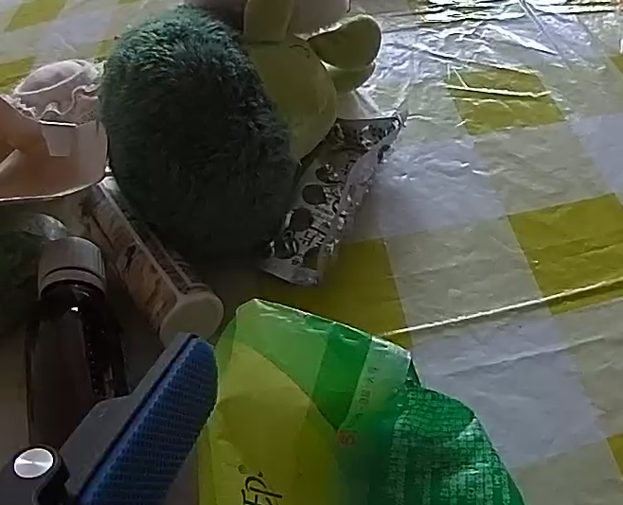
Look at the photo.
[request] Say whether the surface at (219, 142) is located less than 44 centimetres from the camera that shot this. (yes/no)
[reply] yes
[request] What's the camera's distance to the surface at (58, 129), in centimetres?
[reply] 22.6 centimetres
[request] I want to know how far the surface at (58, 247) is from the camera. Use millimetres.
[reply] 230 millimetres
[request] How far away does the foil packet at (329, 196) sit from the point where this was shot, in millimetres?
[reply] 262 millimetres
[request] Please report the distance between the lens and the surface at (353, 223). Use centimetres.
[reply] 26.2 centimetres
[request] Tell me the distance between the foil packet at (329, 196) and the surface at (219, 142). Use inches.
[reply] 3.0 inches
